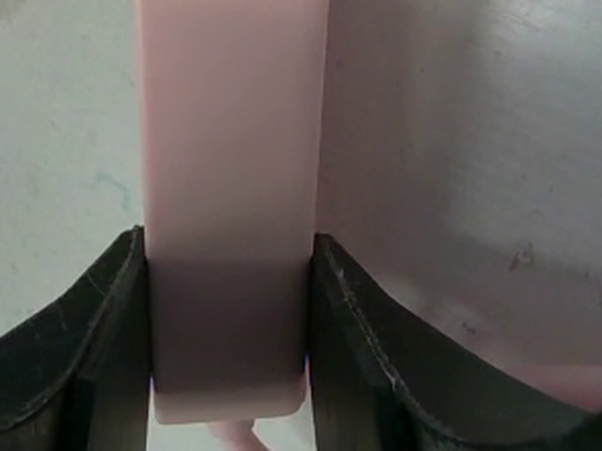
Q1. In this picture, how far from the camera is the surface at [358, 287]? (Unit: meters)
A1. about 0.116 meters

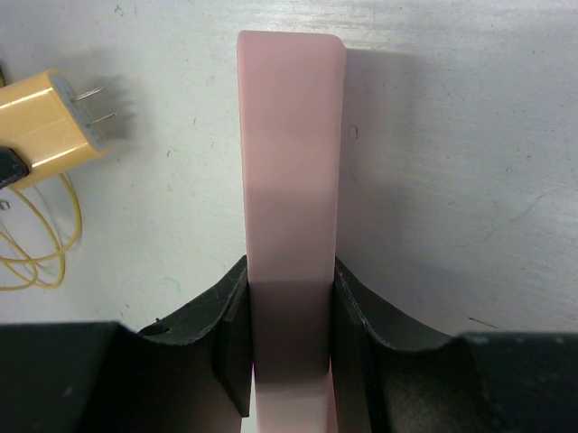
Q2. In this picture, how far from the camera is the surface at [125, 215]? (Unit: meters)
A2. about 0.216 meters

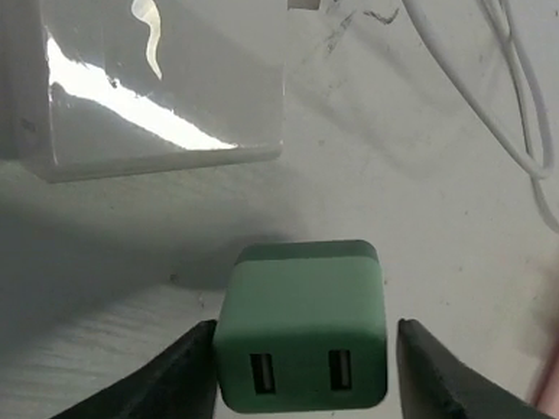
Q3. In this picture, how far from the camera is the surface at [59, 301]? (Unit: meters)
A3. about 0.149 meters

